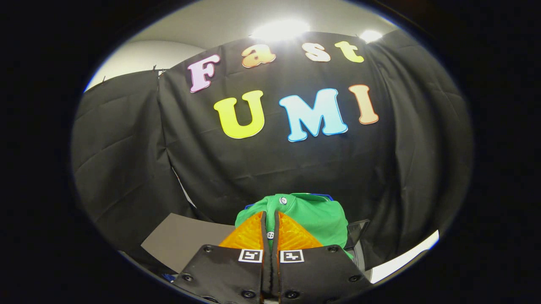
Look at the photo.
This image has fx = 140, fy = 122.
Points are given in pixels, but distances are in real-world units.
Can you estimate how far point (187, 169) is from point (243, 82)?
Answer:
Roughly 787 mm.
Estimate the real-world distance between point (328, 84) and point (363, 114).
Answer:
Roughly 301 mm.
So how far away from us is point (187, 169) in this picture?
Answer:
Roughly 860 mm.
Hey, which is nearer the camera, point (361, 218) or point (328, 84)?
Answer:
Point (328, 84).
distance camera point (243, 82)
Answer:
Roughly 739 mm.
Tell me the distance from the camera to point (217, 172).
Answer:
Roughly 907 mm.
What is the distance between the camera and point (323, 158)?
Answer:
Roughly 798 mm.
Less than 500 mm from the camera: is that where point (363, 114) is? True or false?
Answer:
False.
